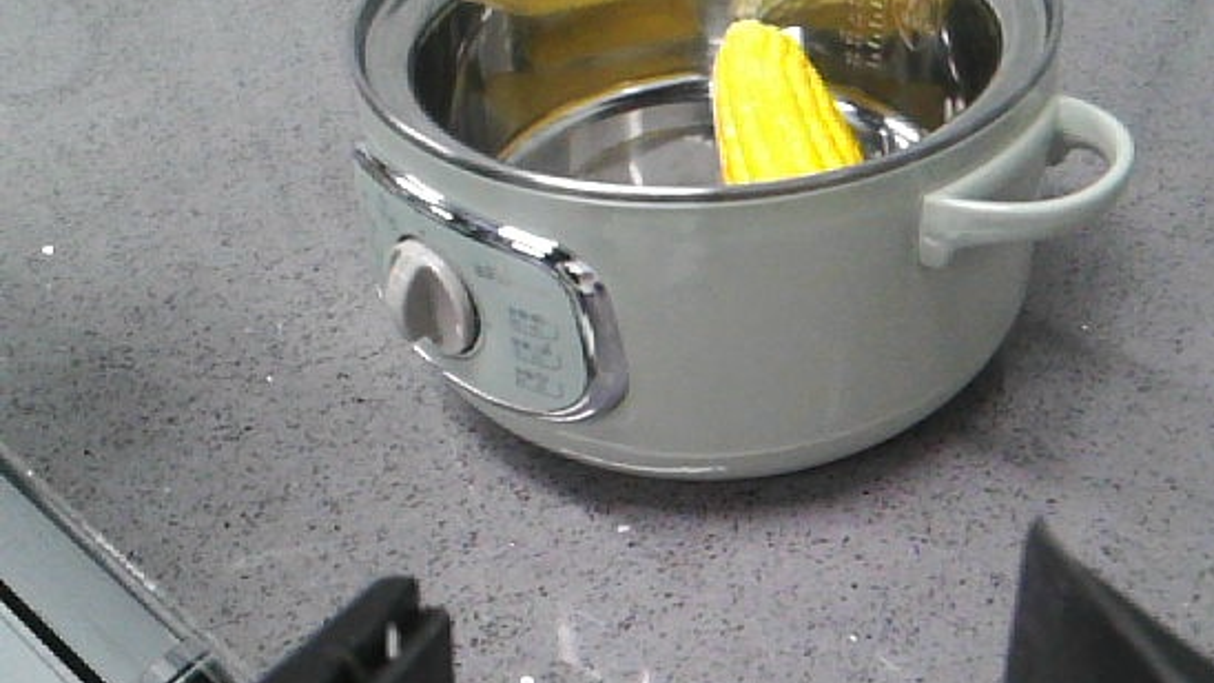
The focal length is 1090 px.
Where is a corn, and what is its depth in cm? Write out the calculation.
Position in the image: (780, 127)
Edges: (714, 108), (825, 87)
Size in the image = √((825 − 714)² + (108 − 87)²) = 113 px
Physical size ≈ 4.3 cm
Distance from the camera = focal length × physical size ÷ size in the image = 1090 × 4.3 ÷ 113 = 41.5 cm
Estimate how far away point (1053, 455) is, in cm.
39.5
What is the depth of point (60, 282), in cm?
49.4
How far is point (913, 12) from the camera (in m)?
0.434
